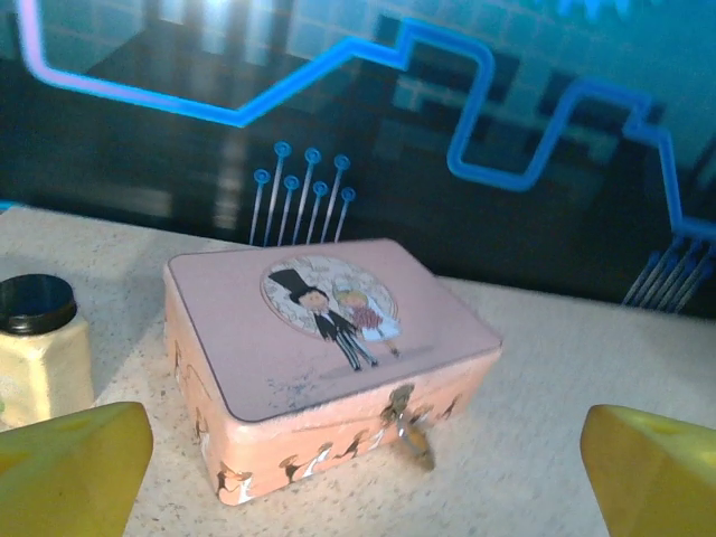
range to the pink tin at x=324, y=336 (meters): 0.322
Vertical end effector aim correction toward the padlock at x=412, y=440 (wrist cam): down
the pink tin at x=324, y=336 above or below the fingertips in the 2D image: above
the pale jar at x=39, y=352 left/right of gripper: left
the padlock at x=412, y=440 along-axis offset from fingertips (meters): 0.176
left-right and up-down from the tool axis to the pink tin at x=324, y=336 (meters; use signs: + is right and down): (-0.029, 0.118)
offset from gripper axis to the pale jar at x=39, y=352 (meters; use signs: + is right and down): (-0.188, 0.085)
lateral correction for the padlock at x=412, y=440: right
